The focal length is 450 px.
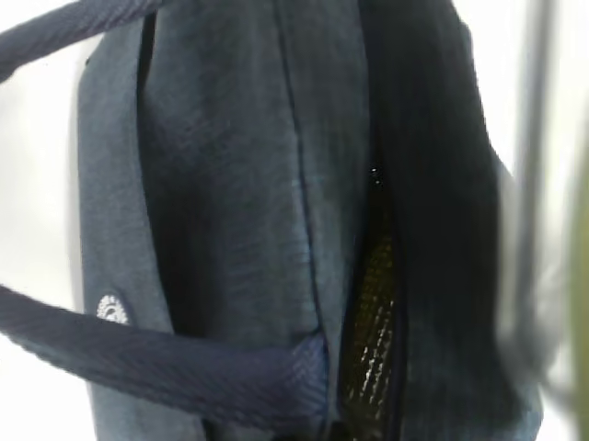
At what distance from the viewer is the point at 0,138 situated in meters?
0.27

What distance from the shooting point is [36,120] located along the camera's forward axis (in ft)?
0.92

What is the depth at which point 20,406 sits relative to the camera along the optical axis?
0.27 m

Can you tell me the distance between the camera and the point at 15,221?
0.27 metres

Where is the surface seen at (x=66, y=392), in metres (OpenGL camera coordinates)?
(-0.138, -0.111, -0.274)

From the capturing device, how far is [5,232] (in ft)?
0.89

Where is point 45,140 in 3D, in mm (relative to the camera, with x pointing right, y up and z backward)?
(-155, 42, -281)

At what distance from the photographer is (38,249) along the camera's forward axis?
0.28m

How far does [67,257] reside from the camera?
11.12 inches

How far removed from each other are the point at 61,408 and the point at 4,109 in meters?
0.18

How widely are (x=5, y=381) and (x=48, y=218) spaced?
98 mm

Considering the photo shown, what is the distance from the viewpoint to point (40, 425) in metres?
0.27

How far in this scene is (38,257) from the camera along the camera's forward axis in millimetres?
277

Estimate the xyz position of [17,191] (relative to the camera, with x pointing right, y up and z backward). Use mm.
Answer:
(-169, 10, -275)
